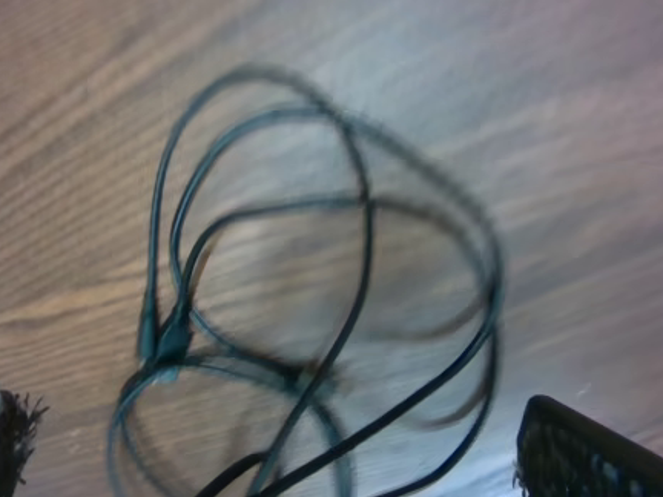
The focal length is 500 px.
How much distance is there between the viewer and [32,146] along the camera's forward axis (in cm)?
27.5

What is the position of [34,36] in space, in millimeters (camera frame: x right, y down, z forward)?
(-172, -123, 267)

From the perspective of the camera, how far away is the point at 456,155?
0.260 metres

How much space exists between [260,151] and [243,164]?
0.012m

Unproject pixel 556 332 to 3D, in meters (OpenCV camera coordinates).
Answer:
(0.113, 0.042, 0.267)

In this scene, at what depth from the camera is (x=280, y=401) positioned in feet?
0.925

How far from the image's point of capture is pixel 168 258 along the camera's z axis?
27.7 cm

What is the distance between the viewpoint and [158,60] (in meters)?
0.264

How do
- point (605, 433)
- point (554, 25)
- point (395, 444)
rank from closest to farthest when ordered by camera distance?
point (605, 433), point (554, 25), point (395, 444)

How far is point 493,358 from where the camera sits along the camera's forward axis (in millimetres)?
271

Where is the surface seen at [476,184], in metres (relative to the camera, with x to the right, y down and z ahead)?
(0.073, -0.033, 0.261)

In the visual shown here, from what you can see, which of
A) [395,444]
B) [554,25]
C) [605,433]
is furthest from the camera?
[395,444]

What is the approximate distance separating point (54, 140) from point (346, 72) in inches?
6.77

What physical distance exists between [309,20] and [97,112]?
129 millimetres

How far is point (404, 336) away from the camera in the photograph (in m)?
0.273

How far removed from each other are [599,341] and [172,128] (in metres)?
0.250

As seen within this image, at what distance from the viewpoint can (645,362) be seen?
266mm

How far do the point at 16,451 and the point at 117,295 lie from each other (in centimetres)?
20.8

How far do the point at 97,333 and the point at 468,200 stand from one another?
22.4 centimetres

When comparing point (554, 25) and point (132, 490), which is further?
point (132, 490)

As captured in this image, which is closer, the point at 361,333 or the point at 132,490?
the point at 361,333

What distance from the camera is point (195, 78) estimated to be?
0.867 ft
